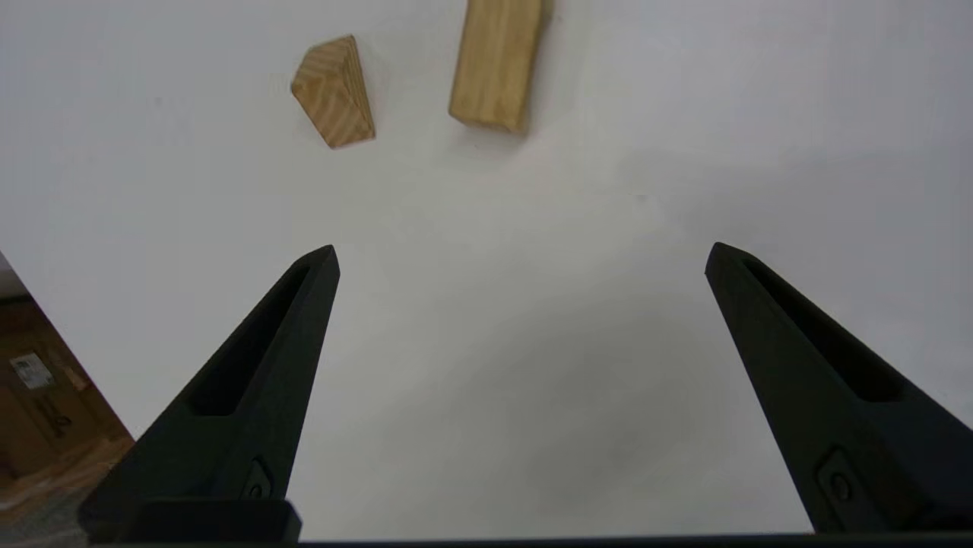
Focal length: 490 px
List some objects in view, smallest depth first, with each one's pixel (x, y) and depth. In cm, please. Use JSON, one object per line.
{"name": "rectangular wooden block", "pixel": [491, 87], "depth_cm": 18.8}
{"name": "triangular wooden block", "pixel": [328, 84], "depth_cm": 21.1}
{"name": "brown cardboard box", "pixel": [27, 370], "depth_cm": 82.0}

